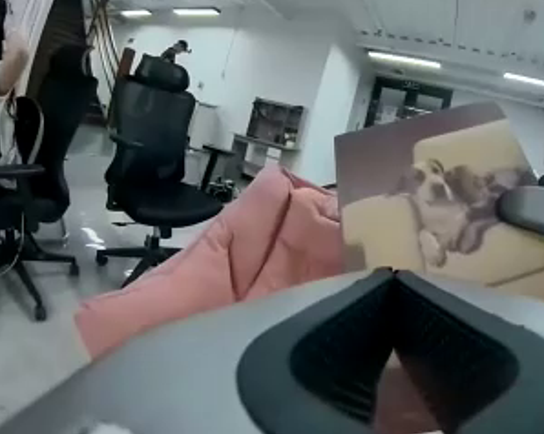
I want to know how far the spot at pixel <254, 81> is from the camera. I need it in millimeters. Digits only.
4570
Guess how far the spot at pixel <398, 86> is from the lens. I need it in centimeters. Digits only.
465.1
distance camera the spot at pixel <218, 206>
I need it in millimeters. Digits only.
1834
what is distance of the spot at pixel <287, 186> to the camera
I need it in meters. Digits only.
0.999
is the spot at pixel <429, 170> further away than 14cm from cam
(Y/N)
Y
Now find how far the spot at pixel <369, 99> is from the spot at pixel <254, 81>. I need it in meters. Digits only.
2.354
